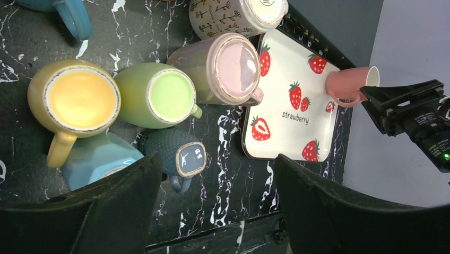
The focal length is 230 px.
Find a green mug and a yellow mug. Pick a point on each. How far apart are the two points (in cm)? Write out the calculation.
Green mug: pixel (156, 88), depth ≈ 22.6 cm
Yellow mug: pixel (74, 94), depth ≈ 18.3 cm
Gap across the image ≈ 5.7 cm
Depth gap = 22.6 − 18.3 = 4.3 cm
Distance = √(gap across the image² + depth gap²) = √(5.7² + 4.3²) = 7.1 cm
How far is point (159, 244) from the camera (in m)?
0.368
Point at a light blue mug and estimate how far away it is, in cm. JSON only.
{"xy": [102, 154], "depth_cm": 21.1}
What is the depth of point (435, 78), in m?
0.627
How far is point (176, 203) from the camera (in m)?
0.376
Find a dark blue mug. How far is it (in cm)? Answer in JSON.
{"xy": [182, 150], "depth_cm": 26.8}
